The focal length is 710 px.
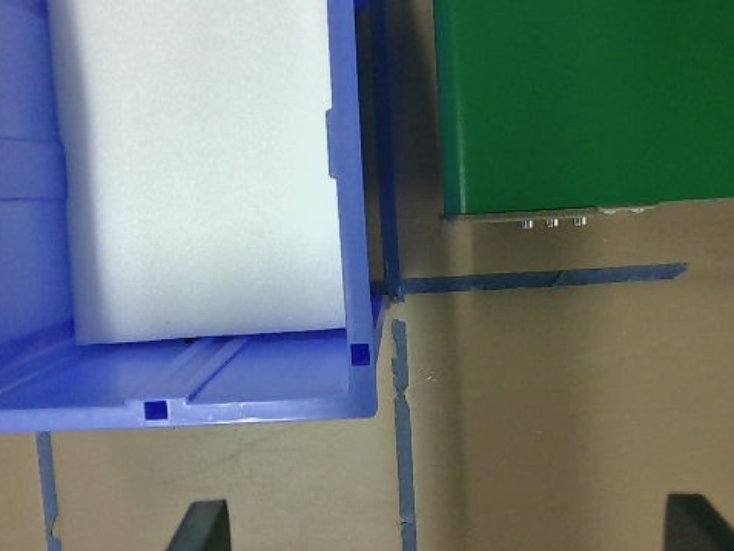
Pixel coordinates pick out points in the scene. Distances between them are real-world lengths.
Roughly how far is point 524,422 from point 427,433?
63 mm

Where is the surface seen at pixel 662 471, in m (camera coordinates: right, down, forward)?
(0.192, 0.128, 0.459)

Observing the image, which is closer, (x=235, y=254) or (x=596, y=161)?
(x=596, y=161)

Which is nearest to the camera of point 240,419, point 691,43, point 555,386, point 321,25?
point 240,419

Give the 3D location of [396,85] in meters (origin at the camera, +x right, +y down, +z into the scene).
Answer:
(0.019, -0.118, 0.438)

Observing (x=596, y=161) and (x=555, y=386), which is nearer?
(x=596, y=161)

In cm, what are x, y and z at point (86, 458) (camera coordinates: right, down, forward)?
(-18.9, 12.3, 48.7)

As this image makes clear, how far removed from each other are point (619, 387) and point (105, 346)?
323mm

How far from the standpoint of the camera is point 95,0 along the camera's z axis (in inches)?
16.30

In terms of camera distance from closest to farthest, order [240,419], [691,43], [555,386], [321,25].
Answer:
[240,419] → [691,43] → [321,25] → [555,386]

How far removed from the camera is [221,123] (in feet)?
1.371

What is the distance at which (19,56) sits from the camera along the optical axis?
0.391 metres

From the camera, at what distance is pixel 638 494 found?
46.2cm

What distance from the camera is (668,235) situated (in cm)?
43.9

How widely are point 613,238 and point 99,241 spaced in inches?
12.41

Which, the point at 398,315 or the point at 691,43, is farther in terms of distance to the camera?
the point at 398,315

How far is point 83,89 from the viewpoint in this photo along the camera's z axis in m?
0.420

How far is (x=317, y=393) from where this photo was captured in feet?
1.095

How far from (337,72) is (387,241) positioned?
0.163 meters

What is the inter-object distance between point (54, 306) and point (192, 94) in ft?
0.482

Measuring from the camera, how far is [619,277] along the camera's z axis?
1.458 feet

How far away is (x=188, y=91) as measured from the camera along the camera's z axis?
0.417 meters

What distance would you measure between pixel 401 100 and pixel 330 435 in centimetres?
22.2
